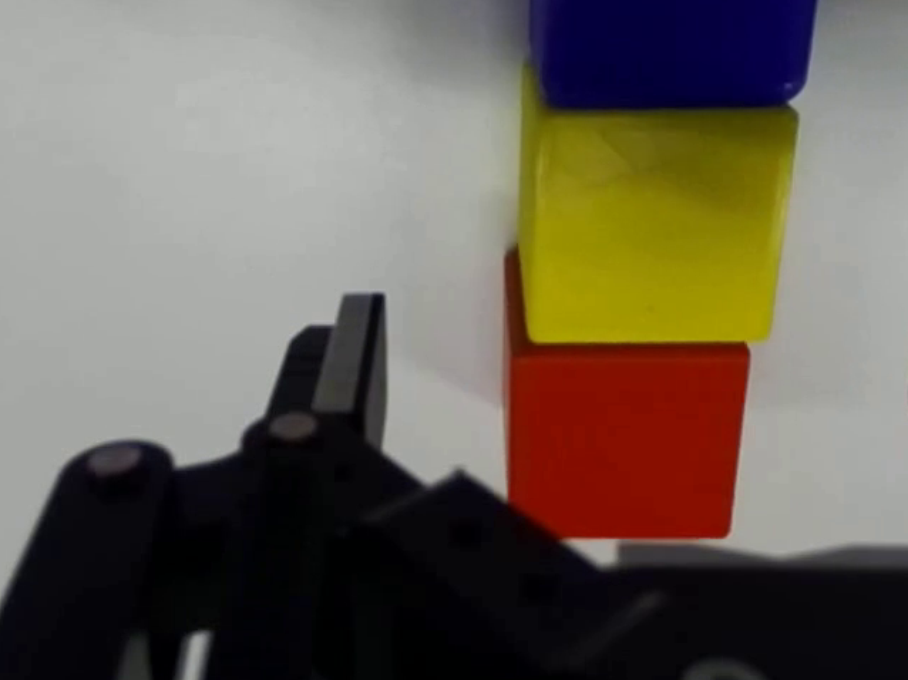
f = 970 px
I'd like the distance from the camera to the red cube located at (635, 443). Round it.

21 cm.

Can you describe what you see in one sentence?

Blue, yellow and red blocks are lined up on a pale surface, with part of a dark gripper in the foreground.

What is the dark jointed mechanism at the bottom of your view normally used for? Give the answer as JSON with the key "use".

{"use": "gripping and holding objects"}

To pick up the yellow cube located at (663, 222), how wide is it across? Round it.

5 cm.

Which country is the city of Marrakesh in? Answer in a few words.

Morocco

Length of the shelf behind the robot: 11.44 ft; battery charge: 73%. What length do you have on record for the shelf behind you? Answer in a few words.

11.44 ft

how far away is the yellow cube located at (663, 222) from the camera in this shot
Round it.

19 cm.

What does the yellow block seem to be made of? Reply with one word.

Plastic

